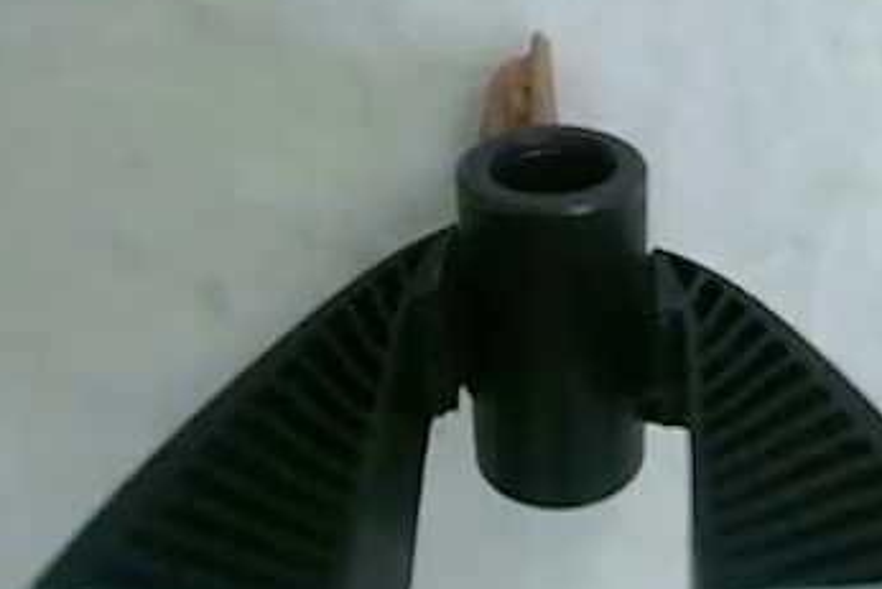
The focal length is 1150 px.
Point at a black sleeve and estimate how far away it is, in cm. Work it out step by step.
Pixel: (554, 309)
Edges: (550, 126), (550, 506)
Span in pixels = 506 − 126 = 380 px
Actual span ≈ 4.0 cm
Depth = focal length × actual span / span in pixels = 1150 × 4.0 / 380 = 12.1 cm
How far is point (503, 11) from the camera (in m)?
0.131
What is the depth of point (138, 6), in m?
0.127
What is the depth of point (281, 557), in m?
0.085
